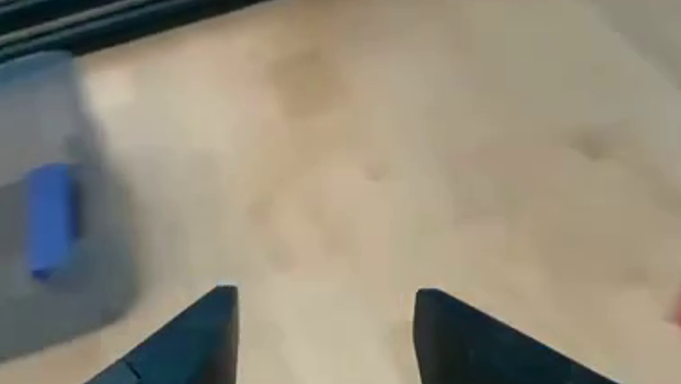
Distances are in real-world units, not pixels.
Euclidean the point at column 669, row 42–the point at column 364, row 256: 26 cm
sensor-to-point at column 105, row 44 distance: 43 cm
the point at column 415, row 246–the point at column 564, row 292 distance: 8 cm
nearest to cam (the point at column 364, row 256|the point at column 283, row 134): the point at column 364, row 256
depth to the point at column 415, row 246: 33 cm
